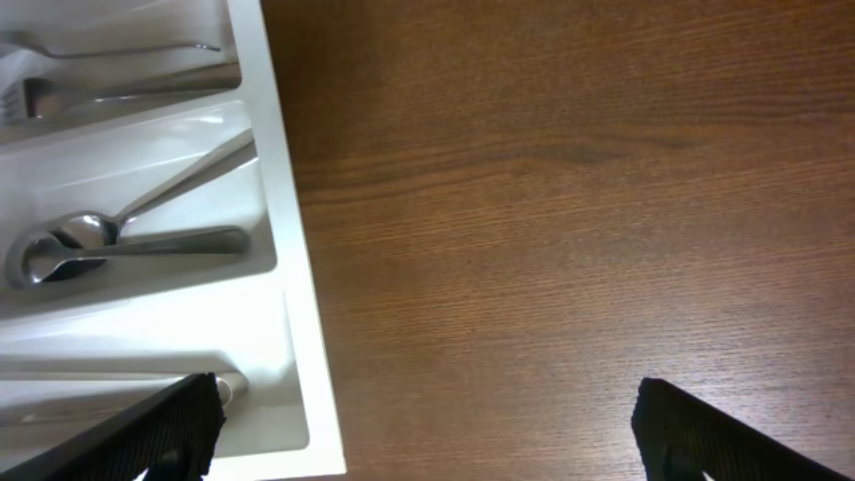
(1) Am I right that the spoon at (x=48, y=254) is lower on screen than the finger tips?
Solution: no
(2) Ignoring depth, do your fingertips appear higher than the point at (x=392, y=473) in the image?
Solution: yes
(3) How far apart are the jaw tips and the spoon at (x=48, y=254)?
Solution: about 33.8 centimetres
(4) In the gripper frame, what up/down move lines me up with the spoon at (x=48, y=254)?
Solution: down: 6.5 centimetres
